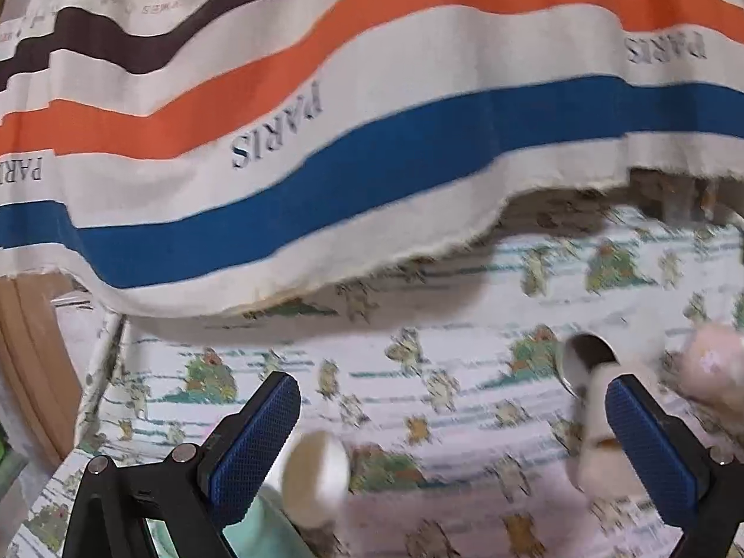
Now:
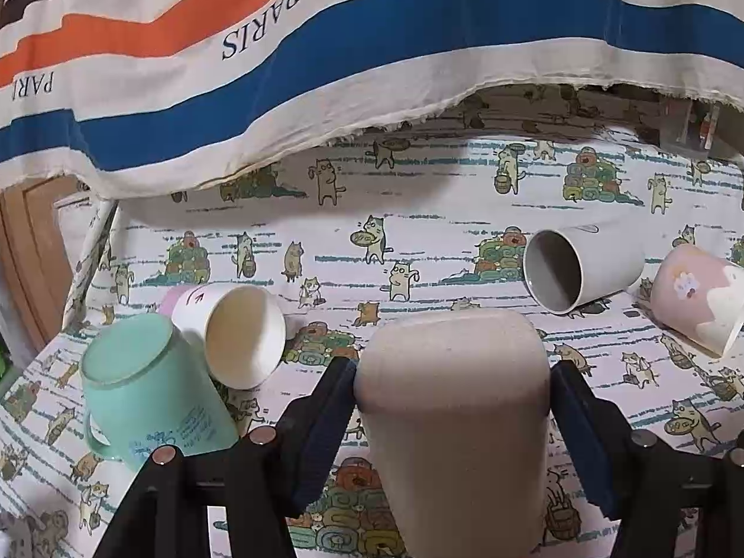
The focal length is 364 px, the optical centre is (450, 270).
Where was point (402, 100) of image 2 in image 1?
[442, 227]
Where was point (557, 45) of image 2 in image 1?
[580, 148]
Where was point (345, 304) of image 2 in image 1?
[391, 421]
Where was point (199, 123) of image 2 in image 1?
[216, 241]
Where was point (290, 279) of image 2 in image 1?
[326, 397]
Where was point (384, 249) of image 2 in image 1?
[420, 360]
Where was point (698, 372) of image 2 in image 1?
[727, 433]
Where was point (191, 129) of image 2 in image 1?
[208, 247]
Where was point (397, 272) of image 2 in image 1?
[436, 383]
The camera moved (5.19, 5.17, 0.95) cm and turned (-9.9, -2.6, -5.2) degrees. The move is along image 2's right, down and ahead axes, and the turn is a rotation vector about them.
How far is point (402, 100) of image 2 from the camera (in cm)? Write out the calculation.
In image 1: (442, 227)
Lens distortion: too large to triangulate
Depth by eye ~ 25.4 cm
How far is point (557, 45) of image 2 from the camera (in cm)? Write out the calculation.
In image 1: (580, 148)
Lens distortion: too large to triangulate
Depth by eye ~ 27.7 cm
